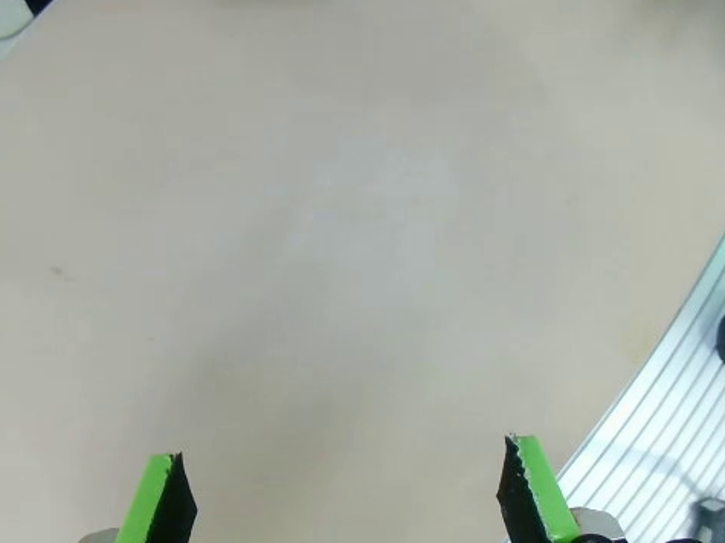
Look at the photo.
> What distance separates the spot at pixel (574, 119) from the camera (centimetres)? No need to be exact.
46 centimetres
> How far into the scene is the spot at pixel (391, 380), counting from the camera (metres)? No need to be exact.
0.43 metres
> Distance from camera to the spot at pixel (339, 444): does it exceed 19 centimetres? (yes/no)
Yes
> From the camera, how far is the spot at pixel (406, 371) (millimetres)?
427 millimetres
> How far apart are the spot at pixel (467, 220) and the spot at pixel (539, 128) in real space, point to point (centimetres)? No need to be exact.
11 centimetres
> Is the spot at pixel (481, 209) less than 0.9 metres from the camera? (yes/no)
Yes
